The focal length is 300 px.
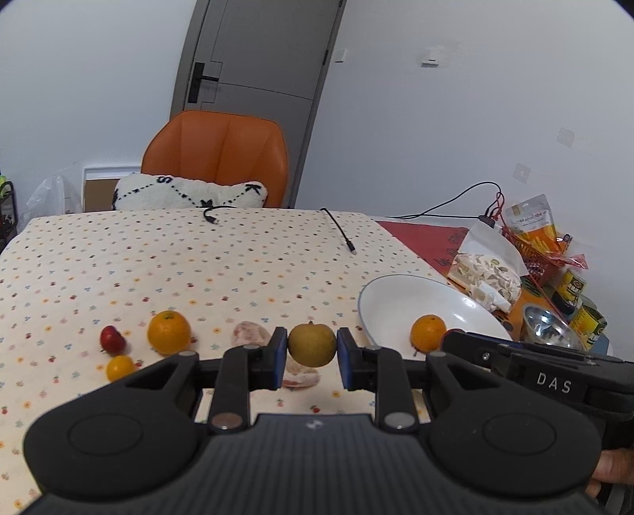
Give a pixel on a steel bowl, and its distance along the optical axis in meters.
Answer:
(548, 325), 0.365 meters

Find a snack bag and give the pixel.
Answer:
[487,273]

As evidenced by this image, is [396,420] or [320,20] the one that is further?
[320,20]

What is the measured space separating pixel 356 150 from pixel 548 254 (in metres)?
1.076

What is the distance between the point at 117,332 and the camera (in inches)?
8.09

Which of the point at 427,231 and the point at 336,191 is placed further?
the point at 336,191

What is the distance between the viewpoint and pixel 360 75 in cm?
133.3

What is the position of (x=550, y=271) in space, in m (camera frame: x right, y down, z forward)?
(0.635, 0.020, 0.605)

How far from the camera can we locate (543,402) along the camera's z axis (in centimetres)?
5.3

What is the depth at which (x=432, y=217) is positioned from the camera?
1.049 meters

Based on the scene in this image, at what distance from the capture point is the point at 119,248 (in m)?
0.340

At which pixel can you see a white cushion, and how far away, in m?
(186, 193), 0.783 m

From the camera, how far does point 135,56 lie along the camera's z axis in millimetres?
1036

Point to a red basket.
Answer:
[534, 253]

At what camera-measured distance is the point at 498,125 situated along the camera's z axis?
0.774 metres

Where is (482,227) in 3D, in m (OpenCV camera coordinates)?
(0.288, -0.062, 0.443)

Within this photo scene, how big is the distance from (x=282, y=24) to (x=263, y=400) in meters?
1.861

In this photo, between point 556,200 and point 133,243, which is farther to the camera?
point 556,200

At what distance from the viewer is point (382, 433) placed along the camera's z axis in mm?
56

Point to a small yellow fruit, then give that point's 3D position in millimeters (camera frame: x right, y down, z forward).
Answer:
(120, 367), at (-147, 78, 179)

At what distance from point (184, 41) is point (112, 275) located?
1.531 metres

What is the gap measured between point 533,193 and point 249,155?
0.906m

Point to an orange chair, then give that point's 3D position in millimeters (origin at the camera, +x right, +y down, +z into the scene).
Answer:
(216,164), at (-322, -328, 892)
